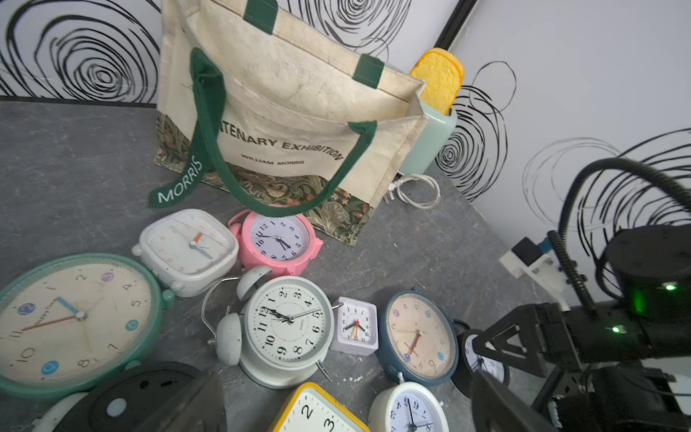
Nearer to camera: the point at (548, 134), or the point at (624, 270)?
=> point at (624, 270)
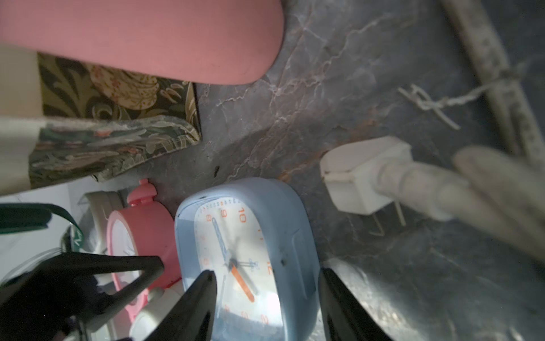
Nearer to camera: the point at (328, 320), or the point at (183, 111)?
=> point at (328, 320)
